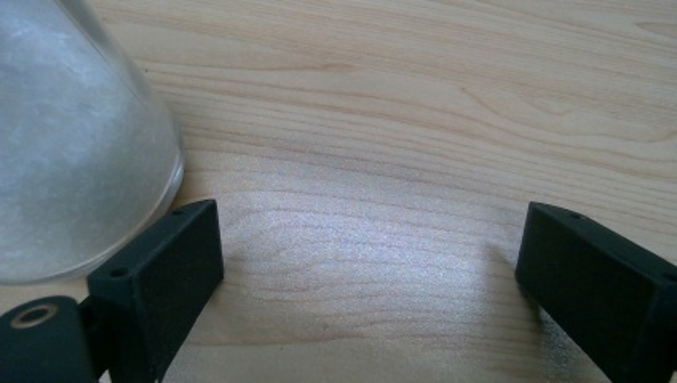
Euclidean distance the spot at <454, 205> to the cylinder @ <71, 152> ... 13.6cm
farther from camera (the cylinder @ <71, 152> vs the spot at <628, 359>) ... the cylinder @ <71, 152>
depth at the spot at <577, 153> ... 16.2cm
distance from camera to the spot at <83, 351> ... 5.2cm
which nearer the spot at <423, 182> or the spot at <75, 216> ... the spot at <75, 216>
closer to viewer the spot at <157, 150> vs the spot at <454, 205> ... the spot at <157, 150>
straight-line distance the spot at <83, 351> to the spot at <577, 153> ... 19.2cm
